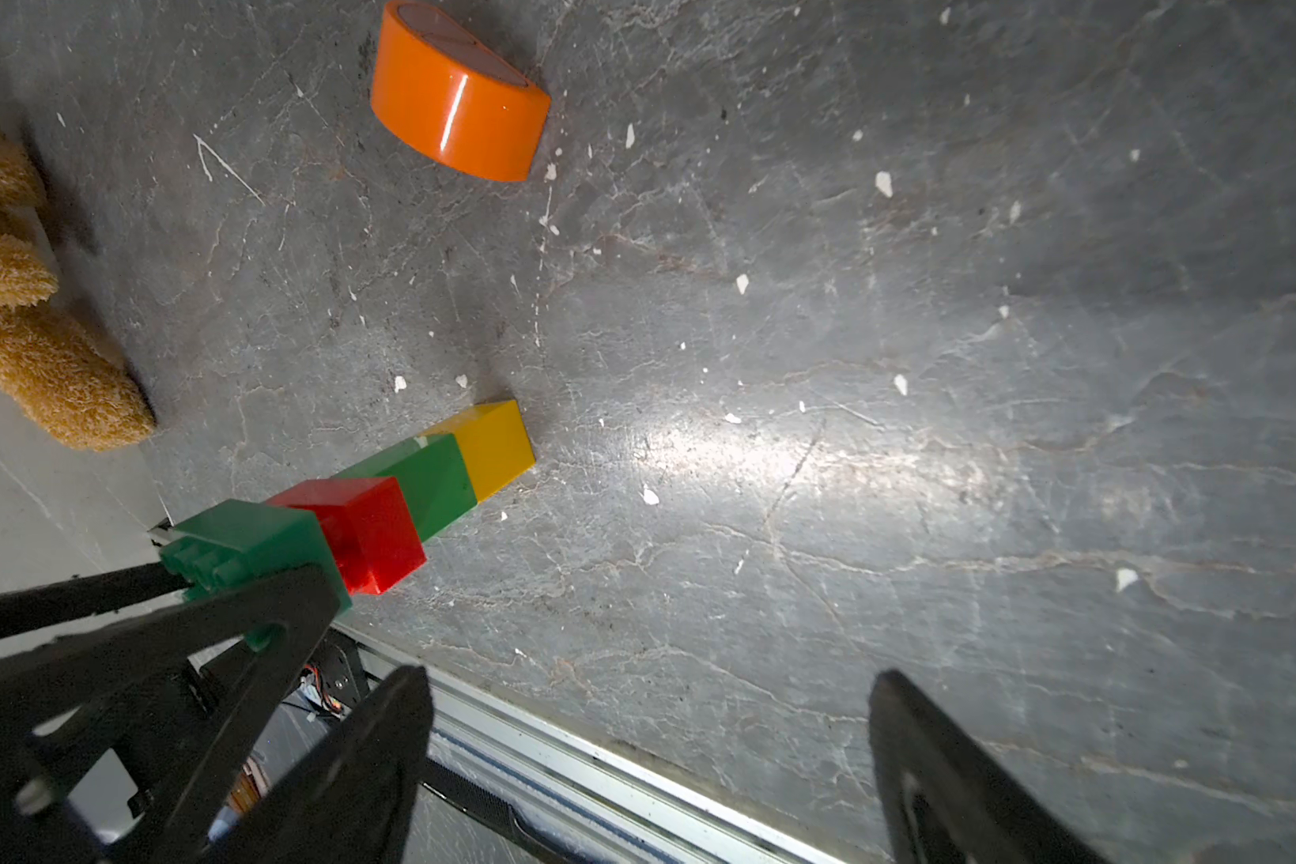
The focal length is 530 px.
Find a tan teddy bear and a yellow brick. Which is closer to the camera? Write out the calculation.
Tan teddy bear: pixel (106, 417), depth ≈ 47.4 cm
Yellow brick: pixel (485, 427), depth ≈ 23.9 cm
Depths: 23.9 < 47.4
Closer: yellow brick
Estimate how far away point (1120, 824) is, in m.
0.177
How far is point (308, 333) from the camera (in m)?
0.326
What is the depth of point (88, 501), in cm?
59.4
